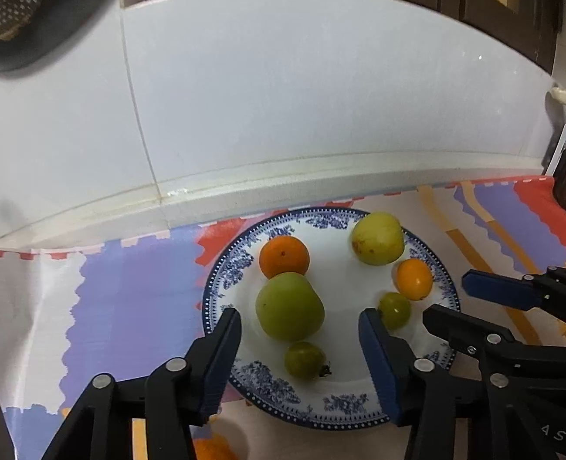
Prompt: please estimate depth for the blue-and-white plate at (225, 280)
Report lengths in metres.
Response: ~0.219 m

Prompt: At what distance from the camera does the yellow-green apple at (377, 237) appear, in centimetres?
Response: ~21.3 cm

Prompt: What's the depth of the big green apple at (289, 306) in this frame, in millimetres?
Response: ~165 mm

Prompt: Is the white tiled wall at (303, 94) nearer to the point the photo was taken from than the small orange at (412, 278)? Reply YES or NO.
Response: NO

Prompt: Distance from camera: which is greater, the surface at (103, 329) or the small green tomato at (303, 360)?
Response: the surface at (103, 329)

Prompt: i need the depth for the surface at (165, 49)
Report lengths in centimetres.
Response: ~17.1 cm

